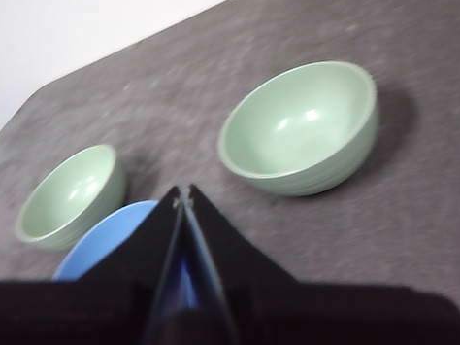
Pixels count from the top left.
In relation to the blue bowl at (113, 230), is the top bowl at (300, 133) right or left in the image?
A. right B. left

A

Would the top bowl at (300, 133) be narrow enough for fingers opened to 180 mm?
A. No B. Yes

B

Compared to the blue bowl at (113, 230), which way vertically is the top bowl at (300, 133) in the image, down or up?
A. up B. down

A

